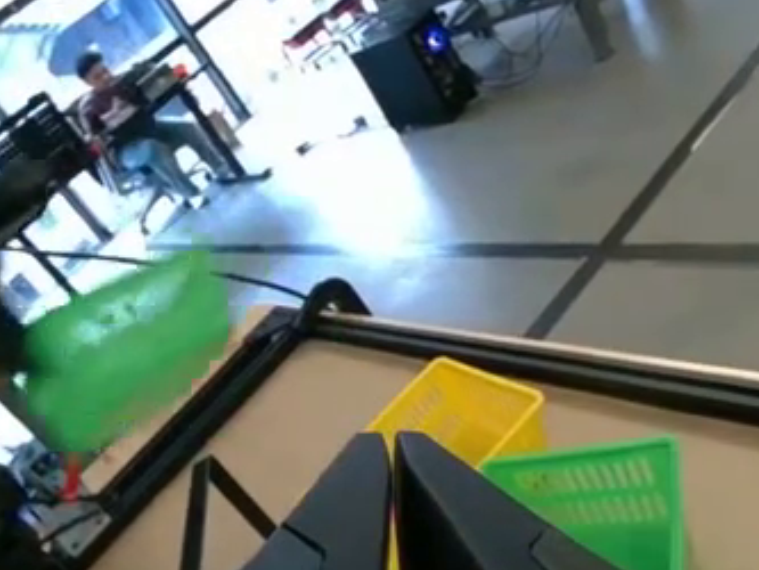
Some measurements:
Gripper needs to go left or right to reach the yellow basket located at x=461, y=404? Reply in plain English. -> My answer: right.
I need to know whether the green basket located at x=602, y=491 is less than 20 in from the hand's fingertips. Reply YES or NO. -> YES
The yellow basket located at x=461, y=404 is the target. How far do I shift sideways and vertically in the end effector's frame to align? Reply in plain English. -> It's 3.2 in right and 7.0 in down in the gripper's frame.
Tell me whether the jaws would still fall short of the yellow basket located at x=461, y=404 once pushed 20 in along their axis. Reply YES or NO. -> NO
